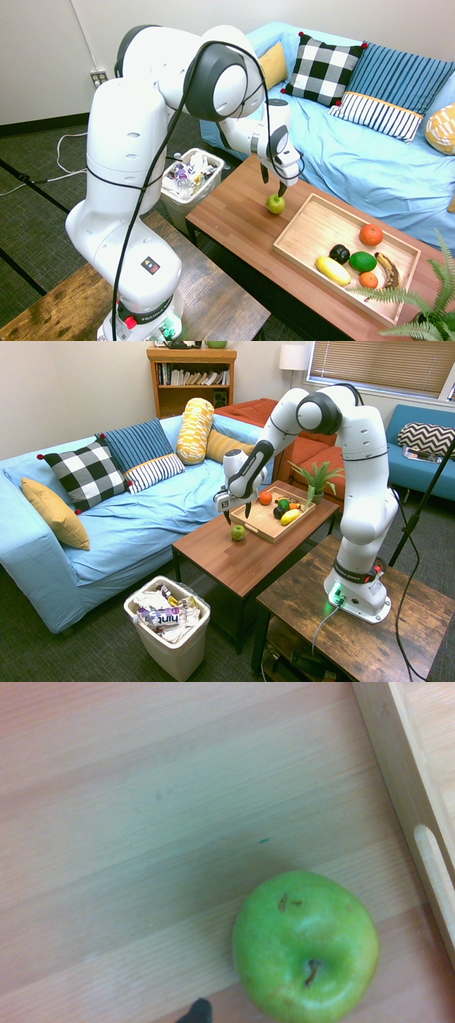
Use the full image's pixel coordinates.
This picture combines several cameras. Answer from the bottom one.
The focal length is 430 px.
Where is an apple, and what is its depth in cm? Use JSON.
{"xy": [306, 945], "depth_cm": 17.4}
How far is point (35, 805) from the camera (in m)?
0.218
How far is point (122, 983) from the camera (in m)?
0.215
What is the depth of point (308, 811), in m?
0.233
